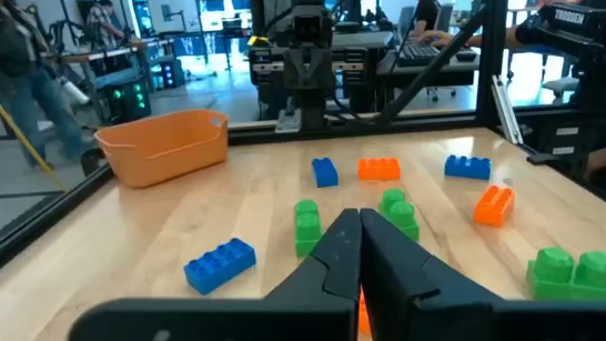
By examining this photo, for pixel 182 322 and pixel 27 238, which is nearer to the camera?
pixel 182 322

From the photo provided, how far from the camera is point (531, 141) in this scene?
0.731 metres

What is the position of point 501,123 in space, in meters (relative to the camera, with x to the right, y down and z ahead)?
(0.384, -0.090, 0.671)

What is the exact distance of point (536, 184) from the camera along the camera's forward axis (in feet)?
1.555

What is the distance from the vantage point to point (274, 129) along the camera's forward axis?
78.7 cm

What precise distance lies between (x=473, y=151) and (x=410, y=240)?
1.947 feet

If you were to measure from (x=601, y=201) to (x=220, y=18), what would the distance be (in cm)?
438.9

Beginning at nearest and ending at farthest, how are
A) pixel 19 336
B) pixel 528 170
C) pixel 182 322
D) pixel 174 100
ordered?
pixel 182 322 → pixel 19 336 → pixel 528 170 → pixel 174 100

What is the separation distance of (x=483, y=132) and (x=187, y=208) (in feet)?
1.858

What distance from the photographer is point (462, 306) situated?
0.043m

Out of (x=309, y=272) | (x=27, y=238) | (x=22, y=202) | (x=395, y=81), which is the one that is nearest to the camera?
(x=309, y=272)

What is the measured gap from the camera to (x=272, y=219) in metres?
0.463

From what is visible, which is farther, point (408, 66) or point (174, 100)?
point (174, 100)

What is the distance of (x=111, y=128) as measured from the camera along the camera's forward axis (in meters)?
0.638

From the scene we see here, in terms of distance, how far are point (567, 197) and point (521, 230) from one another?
0.380 ft

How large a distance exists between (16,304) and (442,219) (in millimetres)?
450

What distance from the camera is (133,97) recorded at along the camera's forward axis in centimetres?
374.4

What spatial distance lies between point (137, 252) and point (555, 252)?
0.423 m

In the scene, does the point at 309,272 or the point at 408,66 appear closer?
the point at 309,272

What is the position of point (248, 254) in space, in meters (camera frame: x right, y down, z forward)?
(-0.055, 0.086, 0.370)

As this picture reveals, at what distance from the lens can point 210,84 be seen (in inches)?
176.17

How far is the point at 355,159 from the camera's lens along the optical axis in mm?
625

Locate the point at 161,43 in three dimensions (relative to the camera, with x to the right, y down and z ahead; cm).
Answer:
(-160.5, -144.2, 417.1)
